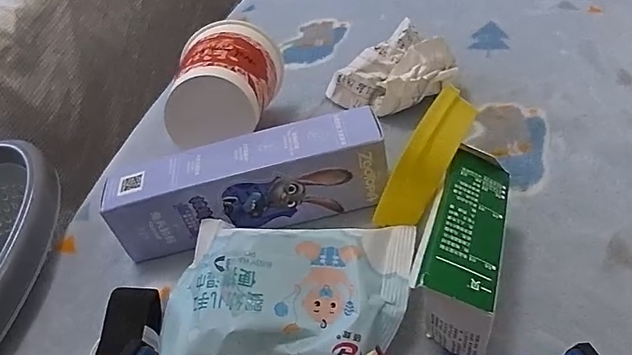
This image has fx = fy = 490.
If the photo were read like a map with north at the top, which of the red-and-white cup or the light-blue wipes pack would be further south?
the light-blue wipes pack
Suppose a robot must pull the red-and-white cup, not push it, so it lines up with the image centre. Which side of the red-and-white cup should the gripper hold, right or left?
right
